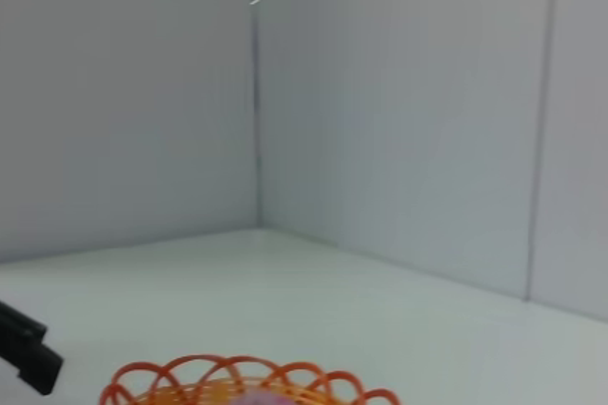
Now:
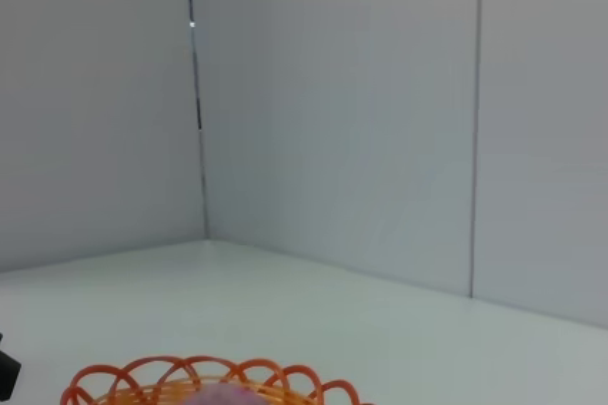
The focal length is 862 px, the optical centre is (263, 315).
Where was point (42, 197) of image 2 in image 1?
[96, 183]
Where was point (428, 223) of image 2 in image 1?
[486, 221]
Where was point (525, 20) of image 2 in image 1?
[596, 14]
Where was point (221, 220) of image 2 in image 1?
[274, 210]
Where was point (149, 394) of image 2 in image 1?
[189, 393]
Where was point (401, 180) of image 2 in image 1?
[459, 176]
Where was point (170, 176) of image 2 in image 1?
[224, 164]
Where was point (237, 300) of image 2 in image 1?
[286, 293]
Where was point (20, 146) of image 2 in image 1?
[77, 131]
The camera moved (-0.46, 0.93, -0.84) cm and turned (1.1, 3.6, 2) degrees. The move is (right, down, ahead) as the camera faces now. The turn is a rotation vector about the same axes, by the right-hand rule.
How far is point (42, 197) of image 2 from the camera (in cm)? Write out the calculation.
Same point in image 1: (96, 183)
Lens distortion: small
Without the rotation = (96, 183) rotated by (-1.1, -3.6, -2) degrees = (35, 205)
Shift in y = 205 - 197 = 8 px, too small to triangulate
Depth ≈ 91.0 cm
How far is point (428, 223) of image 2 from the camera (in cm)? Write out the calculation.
Same point in image 1: (486, 221)
Lens distortion: small
Without the rotation = (486, 221) rotated by (-1.1, -3.6, -2) degrees = (426, 232)
Shift in y = 232 - 223 = 9 px, too small to triangulate
Depth ≈ 72.5 cm
